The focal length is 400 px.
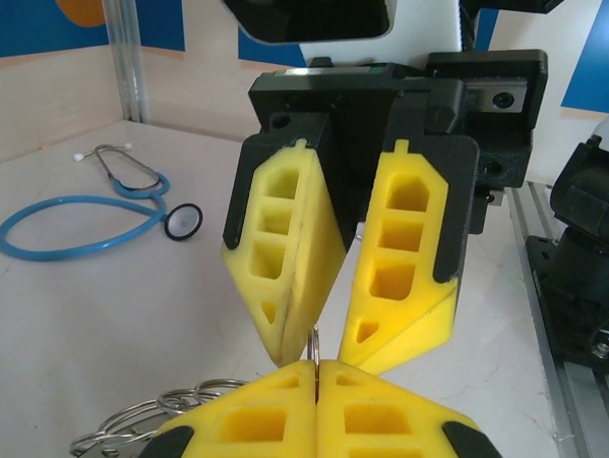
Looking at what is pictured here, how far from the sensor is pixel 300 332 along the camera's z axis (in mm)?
118

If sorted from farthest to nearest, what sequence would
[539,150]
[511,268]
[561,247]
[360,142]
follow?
[539,150] > [511,268] > [561,247] > [360,142]

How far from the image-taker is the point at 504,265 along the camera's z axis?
0.44m

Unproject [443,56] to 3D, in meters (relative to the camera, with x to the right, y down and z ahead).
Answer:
(0.043, -0.054, 0.124)

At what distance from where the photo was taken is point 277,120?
13.3cm

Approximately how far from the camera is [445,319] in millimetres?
99

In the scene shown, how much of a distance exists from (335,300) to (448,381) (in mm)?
119

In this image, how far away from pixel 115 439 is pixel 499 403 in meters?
0.26

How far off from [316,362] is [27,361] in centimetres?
29.6

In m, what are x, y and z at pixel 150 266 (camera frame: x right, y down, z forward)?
(-0.152, 0.037, 0.397)

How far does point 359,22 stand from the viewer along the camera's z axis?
0.11 meters

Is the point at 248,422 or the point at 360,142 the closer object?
the point at 248,422

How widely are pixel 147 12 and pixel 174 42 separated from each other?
0.07 meters

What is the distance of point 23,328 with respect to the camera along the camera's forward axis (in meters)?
0.32

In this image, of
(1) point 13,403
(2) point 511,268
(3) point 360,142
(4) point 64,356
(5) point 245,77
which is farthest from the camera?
(5) point 245,77

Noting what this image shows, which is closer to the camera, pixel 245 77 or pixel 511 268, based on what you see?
pixel 511 268

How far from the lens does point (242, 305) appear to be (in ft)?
1.17

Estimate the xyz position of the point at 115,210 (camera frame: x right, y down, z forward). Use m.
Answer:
(-0.227, -0.023, 0.483)

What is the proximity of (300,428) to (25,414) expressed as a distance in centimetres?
27.7

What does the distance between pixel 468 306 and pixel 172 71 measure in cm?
69.6

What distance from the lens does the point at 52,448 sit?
239 millimetres

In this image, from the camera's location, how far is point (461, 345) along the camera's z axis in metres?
0.33

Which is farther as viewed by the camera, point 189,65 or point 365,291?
point 189,65
